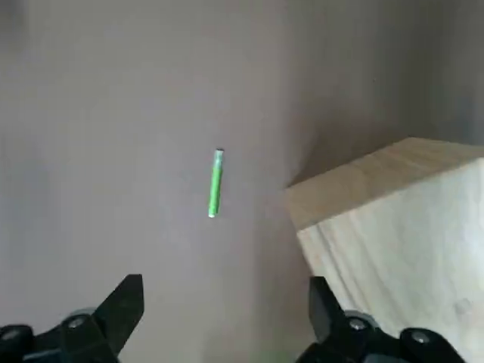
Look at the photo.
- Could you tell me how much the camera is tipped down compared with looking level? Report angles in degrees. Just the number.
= 78
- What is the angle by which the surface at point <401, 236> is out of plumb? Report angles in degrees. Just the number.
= 88
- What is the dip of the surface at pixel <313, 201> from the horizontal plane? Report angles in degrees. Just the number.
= 90
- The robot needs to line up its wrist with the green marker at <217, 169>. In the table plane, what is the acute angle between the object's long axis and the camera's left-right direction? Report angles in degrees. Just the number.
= 83
